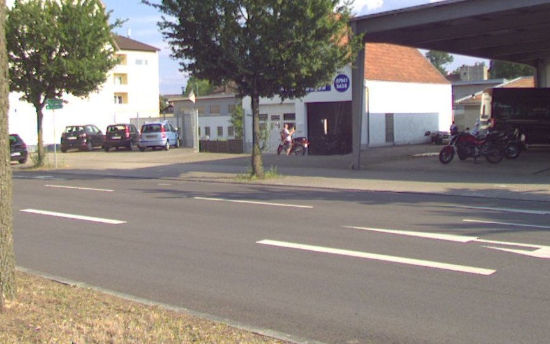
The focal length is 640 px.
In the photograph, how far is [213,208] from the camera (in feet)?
41.8

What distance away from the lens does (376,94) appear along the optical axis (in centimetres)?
3286

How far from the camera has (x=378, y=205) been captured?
42.3 ft

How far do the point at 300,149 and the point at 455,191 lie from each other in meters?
19.7

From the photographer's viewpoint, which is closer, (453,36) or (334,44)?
(334,44)

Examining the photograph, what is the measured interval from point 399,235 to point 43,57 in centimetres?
1976

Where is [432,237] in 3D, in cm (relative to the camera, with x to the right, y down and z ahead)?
(213, 85, 887)

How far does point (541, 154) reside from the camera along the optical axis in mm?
26781

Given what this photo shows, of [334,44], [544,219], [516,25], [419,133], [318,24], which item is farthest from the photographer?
[419,133]

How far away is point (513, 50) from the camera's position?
29.3m

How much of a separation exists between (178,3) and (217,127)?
46.7m

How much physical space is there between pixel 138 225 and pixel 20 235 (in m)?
1.80

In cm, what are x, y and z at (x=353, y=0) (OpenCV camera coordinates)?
(242, -516, 1956)

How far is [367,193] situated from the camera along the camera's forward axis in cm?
1528

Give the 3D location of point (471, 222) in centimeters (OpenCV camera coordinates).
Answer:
(309, 76, 1034)

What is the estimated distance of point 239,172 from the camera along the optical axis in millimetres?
22287

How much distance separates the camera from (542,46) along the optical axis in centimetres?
2862

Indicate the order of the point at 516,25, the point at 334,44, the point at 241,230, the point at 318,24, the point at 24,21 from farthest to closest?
1. the point at 24,21
2. the point at 516,25
3. the point at 334,44
4. the point at 318,24
5. the point at 241,230

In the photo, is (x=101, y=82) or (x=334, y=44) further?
(x=101, y=82)

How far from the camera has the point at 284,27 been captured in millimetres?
17420

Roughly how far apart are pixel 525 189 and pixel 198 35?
402 inches

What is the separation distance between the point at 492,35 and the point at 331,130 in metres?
18.6
